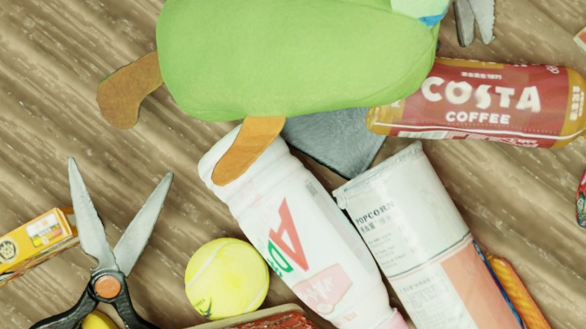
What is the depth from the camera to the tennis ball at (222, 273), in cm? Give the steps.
Edges: (184, 278), (270, 278)
Actual size parallel to the image plane ≈ 6.6 cm
Size in the image = 270 - 184 = 86 px
Focal length ≈ 790 px
Depth = focal length · actual size / size in the image = 790 · 6.6 / 86 = 60.6 cm
